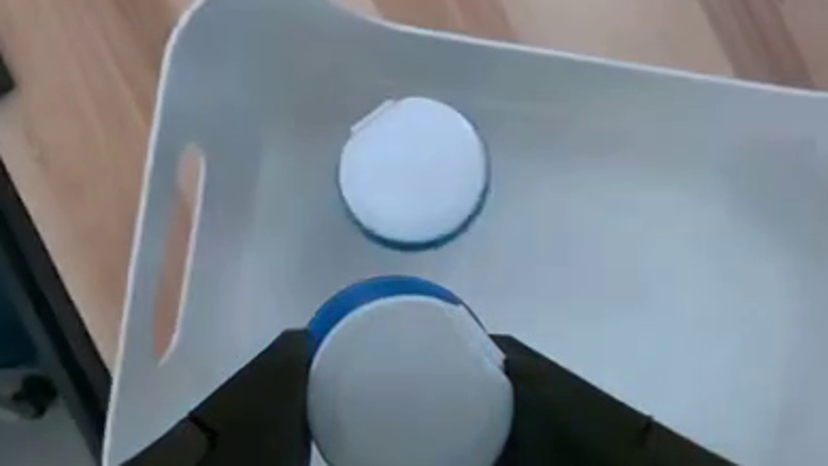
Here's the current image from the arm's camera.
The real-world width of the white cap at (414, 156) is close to 2.7 cm.
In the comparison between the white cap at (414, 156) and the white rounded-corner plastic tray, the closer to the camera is the white cap.
